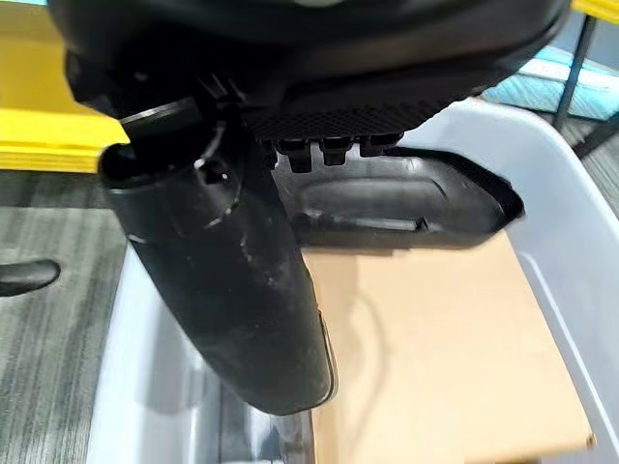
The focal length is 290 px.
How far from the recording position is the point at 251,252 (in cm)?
6.1

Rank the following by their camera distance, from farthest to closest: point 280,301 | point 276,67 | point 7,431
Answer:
point 7,431
point 280,301
point 276,67

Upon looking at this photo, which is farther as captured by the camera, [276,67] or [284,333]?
[284,333]

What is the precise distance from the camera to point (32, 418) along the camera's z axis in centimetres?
51.4

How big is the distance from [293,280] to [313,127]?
38 mm

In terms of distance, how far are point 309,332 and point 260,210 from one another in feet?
0.139

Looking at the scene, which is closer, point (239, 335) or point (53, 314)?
point (239, 335)

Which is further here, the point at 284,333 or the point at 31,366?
the point at 31,366

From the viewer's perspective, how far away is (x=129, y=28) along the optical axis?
41 millimetres

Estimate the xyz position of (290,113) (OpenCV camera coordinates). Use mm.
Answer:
(-4, -27, 63)

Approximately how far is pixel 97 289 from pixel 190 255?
2.349 feet

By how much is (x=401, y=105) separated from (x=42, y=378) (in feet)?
2.507

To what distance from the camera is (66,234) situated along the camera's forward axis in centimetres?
63.4

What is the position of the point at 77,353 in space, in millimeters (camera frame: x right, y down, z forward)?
(-452, 225, 574)

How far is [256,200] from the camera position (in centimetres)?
6.0

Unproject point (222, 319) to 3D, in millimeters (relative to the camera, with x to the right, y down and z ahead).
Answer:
(-20, 19, 68)

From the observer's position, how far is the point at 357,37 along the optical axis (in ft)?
0.149

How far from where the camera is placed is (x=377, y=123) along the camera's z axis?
0.233 feet

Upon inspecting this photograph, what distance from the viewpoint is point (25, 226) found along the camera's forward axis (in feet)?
2.012

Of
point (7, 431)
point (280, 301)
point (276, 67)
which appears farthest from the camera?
point (7, 431)

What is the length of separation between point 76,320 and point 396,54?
2.475 ft

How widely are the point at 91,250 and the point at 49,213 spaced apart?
0.398 feet

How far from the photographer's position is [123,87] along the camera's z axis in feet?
0.163
